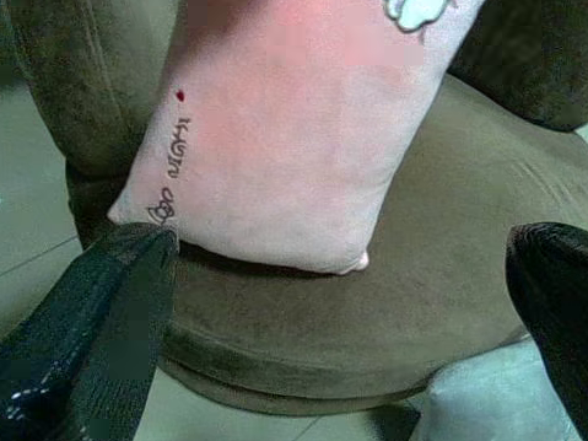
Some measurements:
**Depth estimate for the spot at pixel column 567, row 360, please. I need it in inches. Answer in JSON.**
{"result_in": 3.4}

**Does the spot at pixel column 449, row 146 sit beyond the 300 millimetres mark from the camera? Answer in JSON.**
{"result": true}

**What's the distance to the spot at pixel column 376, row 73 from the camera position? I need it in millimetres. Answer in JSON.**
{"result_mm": 397}

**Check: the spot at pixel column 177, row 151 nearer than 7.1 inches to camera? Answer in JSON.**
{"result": false}

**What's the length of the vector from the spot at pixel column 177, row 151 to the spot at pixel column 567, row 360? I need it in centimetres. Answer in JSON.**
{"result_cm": 40.3}

